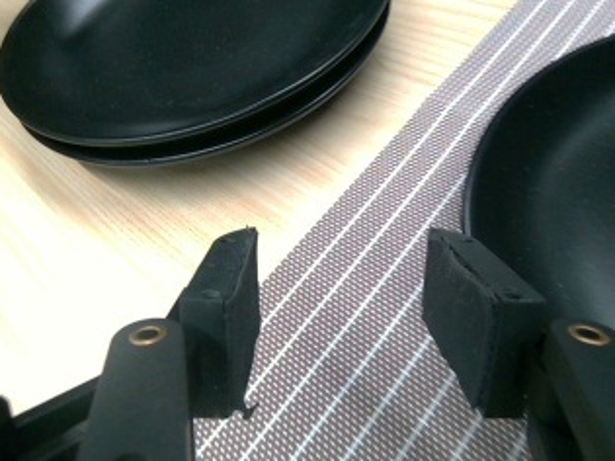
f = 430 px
greater camera distance (the surface at (x=248, y=170), the surface at (x=40, y=422)): The surface at (x=248, y=170).
viewer distance to the surface at (x=420, y=45): 0.230 m.
depth to the surface at (x=574, y=284): 0.145 m.
nearer item, the surface at (x=190, y=22) vs the surface at (x=102, y=176): The surface at (x=102, y=176).
the surface at (x=205, y=383) depth estimate: 0.073 m.
3D dist the surface at (x=102, y=176) to the surface at (x=205, y=383): 0.177 m.
real distance the surface at (x=420, y=45) to the surface at (x=574, y=284): 0.149 m.
